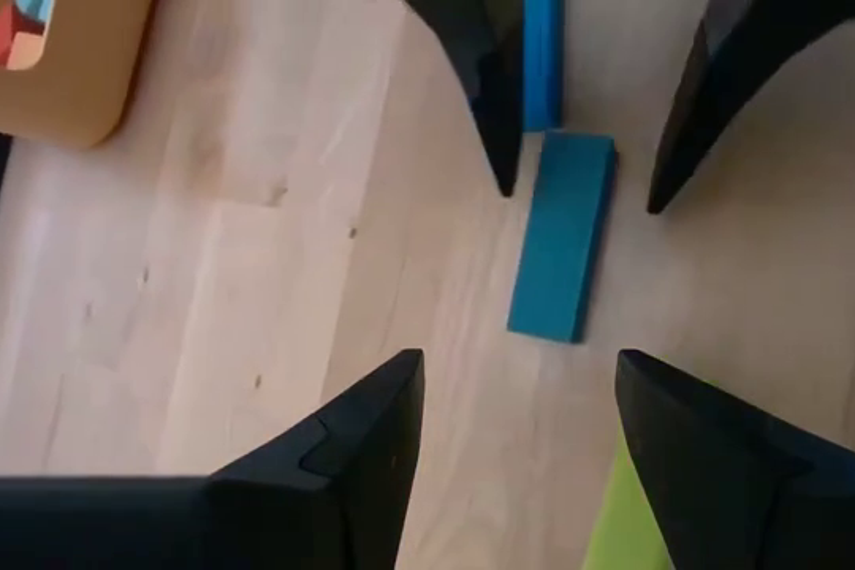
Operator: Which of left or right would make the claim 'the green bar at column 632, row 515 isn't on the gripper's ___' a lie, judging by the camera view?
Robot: right
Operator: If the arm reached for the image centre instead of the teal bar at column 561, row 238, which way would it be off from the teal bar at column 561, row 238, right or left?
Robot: left
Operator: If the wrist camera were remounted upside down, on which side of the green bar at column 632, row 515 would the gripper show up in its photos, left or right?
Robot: right
